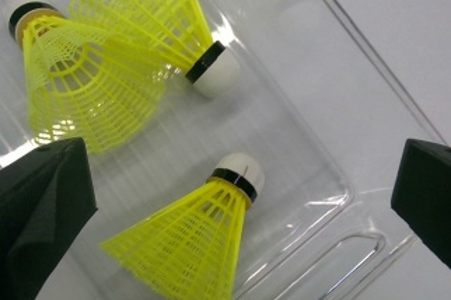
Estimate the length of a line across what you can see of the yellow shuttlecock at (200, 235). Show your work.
True size ≈ 7.5 cm
Edge pixels: (159, 294), (254, 161)
Size in the image = √((254 − 159)² + (294 − 161)²) = 163 px
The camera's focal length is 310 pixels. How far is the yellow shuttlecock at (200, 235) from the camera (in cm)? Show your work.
Depth = focal length × true size ÷ size in the image = 310 × 7.5 ÷ 163 = 14.3 cm
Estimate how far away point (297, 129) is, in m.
0.189
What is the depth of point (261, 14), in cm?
19.6
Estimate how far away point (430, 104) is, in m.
0.208
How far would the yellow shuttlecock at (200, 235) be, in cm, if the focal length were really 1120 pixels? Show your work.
Depth = focal length × true size ÷ size in the image = 1120 × 7.5 ÷ 163 = 51.5 cm
